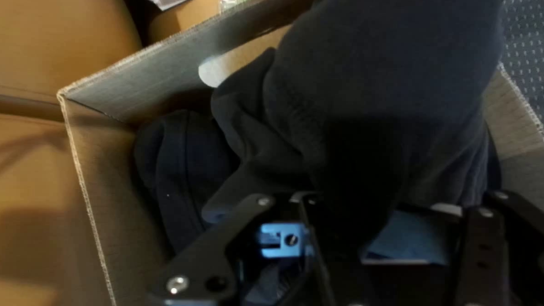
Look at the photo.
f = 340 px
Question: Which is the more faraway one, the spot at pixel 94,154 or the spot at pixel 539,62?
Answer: the spot at pixel 539,62

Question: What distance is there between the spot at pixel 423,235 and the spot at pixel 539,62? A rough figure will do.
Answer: 102 centimeters

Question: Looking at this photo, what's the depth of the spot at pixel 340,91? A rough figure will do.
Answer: 13 centimeters

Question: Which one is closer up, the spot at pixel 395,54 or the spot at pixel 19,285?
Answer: the spot at pixel 395,54

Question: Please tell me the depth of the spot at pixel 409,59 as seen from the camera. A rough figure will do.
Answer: 12 centimeters

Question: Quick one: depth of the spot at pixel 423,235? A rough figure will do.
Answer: 12 centimeters

